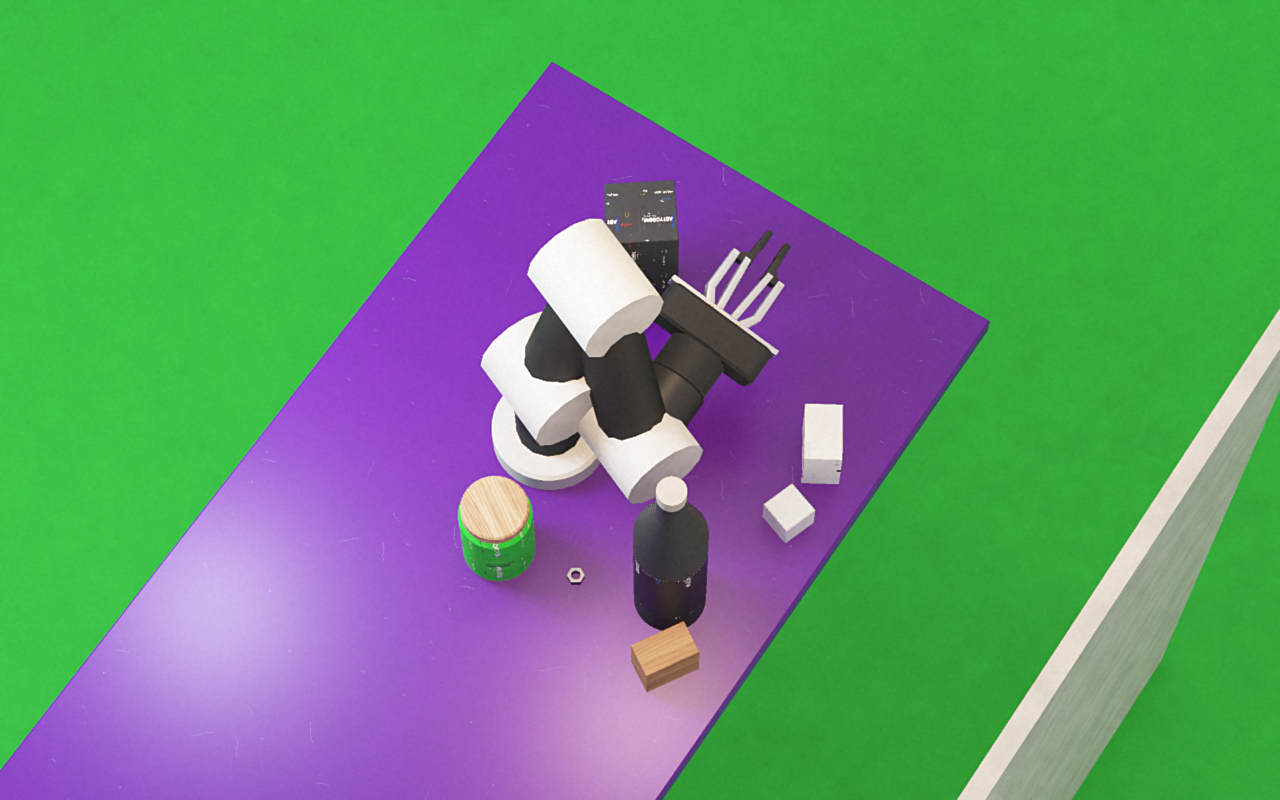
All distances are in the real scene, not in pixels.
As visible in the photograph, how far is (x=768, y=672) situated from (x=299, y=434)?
837mm

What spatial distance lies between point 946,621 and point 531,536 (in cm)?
88.8

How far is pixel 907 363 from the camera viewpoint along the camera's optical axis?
3.582 meters

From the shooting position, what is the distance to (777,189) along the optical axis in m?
4.395

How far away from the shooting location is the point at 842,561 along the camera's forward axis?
13.732 ft

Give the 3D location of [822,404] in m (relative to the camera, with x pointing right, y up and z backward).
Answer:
(0.192, -0.005, -3.487)

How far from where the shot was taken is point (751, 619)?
3.466 metres

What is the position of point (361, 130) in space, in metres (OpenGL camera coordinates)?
(-0.373, 0.361, -4.431)

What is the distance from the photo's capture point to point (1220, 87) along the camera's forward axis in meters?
4.454

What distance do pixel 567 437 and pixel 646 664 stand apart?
0.249m

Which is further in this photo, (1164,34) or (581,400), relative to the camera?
(1164,34)

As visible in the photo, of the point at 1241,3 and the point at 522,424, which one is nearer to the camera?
the point at 522,424

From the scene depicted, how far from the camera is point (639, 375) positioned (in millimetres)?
3331

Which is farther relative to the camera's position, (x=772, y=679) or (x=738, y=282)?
(x=772, y=679)

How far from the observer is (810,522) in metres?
3.499

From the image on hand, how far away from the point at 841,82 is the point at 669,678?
4.196 ft

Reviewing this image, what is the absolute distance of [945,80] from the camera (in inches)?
175.56

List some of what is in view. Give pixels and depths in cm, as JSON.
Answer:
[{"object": "block", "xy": [665, 656], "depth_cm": 339.3}, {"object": "jar", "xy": [497, 528], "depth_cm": 337.7}]
